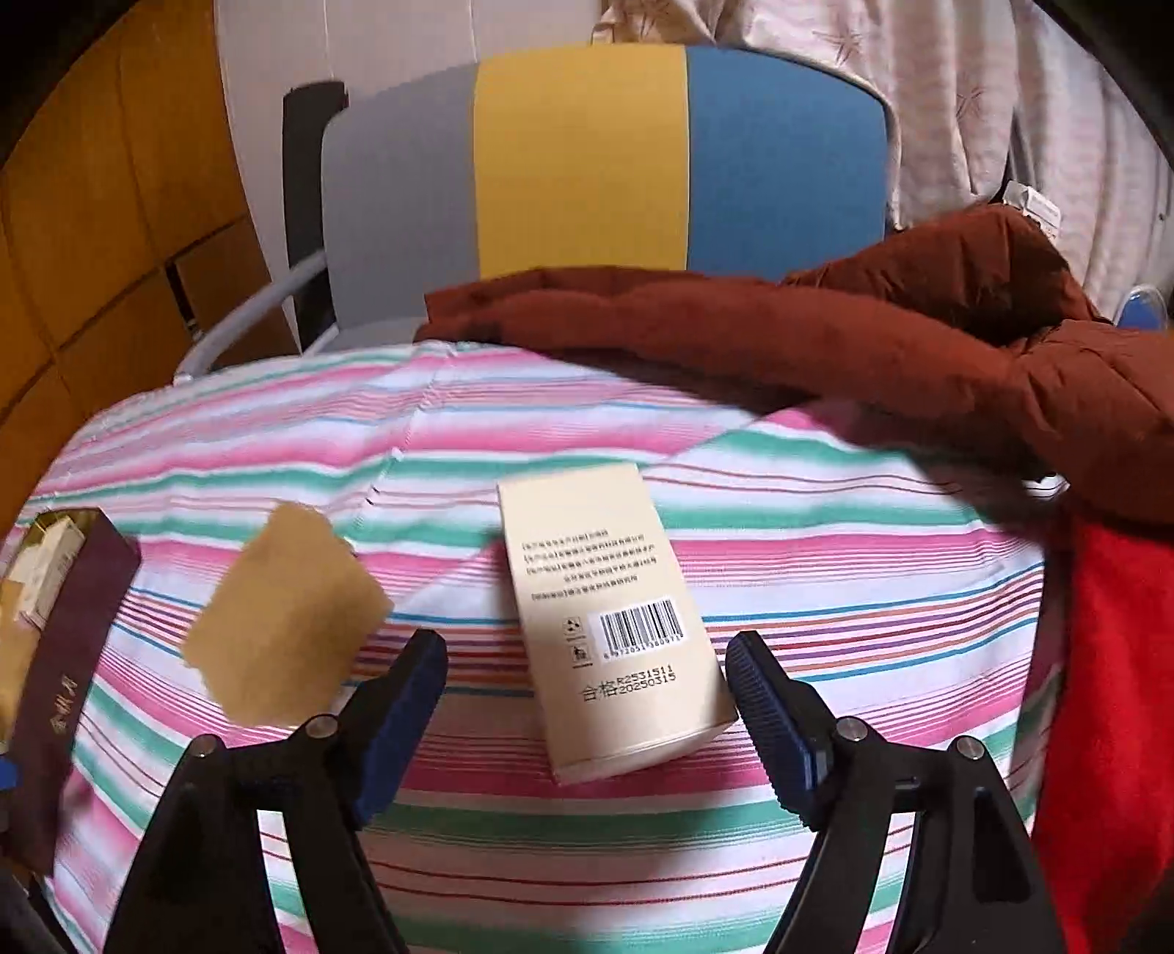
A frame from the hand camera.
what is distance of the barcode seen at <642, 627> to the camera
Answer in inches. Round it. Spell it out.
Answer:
five inches
